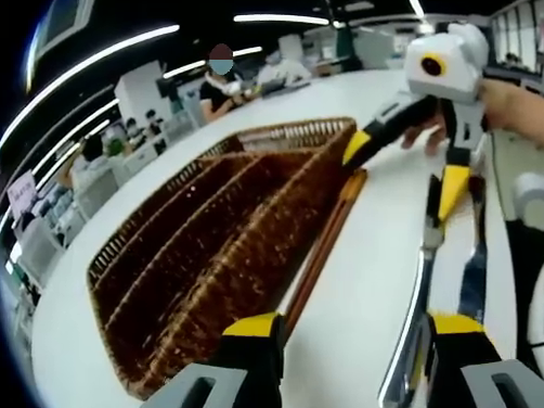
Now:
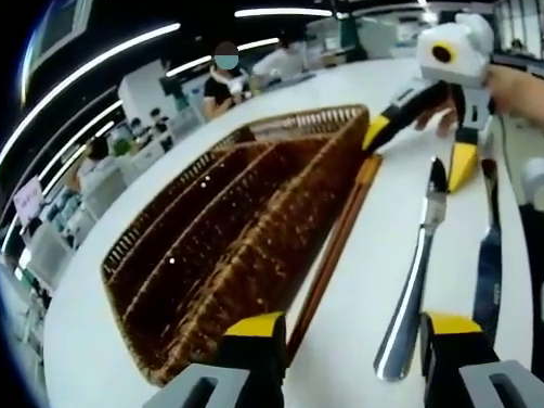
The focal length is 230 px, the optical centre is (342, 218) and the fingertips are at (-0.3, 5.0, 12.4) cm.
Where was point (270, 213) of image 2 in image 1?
[248, 230]
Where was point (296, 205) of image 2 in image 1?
[276, 223]
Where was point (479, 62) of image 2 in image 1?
[472, 75]
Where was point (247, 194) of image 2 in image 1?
[230, 208]
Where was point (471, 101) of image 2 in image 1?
[463, 118]
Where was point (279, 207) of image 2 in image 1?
[257, 225]
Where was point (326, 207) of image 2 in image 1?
[307, 225]
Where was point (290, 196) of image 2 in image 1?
[269, 214]
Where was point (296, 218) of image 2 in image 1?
[276, 236]
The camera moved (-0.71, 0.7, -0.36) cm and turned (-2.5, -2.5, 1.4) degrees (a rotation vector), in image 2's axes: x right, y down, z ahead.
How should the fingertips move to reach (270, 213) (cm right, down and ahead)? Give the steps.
In image 1: (248, 230)
Lens distortion: too large to triangulate
Depth ~ 14.0 cm
Right of the camera = (x - centre x) * depth / focal length = (270 - 342) * 14.0 / 230 = -4.4 cm
Down from the camera = (y - centre y) * depth / focal length = (213 - 218) * 14.0 / 230 = -0.3 cm
Offset = (right, down, depth) - fingertips = (-4.4, -0.3, 14.0) - (-0.3, 5.0, 12.4) = (-4.1, -5.3, 1.6) cm
If I closed now, would that point be between the fingertips? no
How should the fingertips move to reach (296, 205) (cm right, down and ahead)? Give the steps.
In image 1: (276, 223)
Lens distortion: too large to triangulate
Depth ~ 16.1 cm
Right of the camera = (x - centre x) * depth / focal length = (296 - 342) * 16.1 / 230 = -3.2 cm
Down from the camera = (y - centre y) * depth / focal length = (205 - 218) * 16.1 / 230 = -0.9 cm
Offset = (right, down, depth) - fingertips = (-3.2, -0.9, 16.1) - (-0.3, 5.0, 12.4) = (-2.9, -5.9, 3.7) cm
If I closed now, would that point be between the fingertips? no
